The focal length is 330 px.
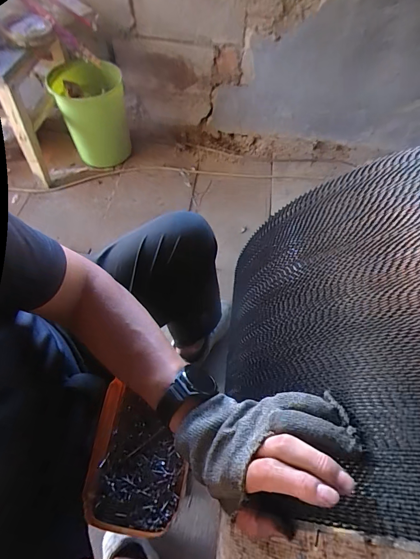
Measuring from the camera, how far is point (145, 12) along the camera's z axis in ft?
3.456

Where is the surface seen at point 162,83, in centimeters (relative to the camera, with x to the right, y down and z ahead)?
(-18.0, -75.3, 128.1)

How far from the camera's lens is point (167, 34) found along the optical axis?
110.7 cm

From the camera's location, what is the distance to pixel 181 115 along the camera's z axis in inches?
55.03

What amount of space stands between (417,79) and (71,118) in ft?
4.109

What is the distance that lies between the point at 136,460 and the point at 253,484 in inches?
9.55

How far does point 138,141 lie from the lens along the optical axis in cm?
128.5

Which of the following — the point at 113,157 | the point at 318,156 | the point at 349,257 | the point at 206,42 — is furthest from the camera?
the point at 318,156

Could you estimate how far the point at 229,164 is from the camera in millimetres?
1338

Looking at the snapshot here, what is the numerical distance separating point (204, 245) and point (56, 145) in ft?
3.531

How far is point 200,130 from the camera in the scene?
1.440m

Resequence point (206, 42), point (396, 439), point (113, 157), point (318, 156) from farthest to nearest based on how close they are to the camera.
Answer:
point (318, 156) > point (113, 157) > point (206, 42) > point (396, 439)

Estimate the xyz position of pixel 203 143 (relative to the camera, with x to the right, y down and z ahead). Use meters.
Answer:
(-0.026, -0.588, 1.447)

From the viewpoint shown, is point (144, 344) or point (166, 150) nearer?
point (144, 344)

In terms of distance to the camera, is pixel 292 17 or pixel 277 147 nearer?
pixel 292 17

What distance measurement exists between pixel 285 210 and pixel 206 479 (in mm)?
348

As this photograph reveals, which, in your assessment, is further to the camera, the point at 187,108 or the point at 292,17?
the point at 187,108

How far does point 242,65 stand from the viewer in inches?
47.43

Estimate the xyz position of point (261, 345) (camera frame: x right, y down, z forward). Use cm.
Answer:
(6.4, 8.3, 41.5)

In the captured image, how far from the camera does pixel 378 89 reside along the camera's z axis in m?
1.307

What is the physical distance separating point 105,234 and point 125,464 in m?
0.858

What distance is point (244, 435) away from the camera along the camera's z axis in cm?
30.2

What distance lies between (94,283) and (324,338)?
0.262 m
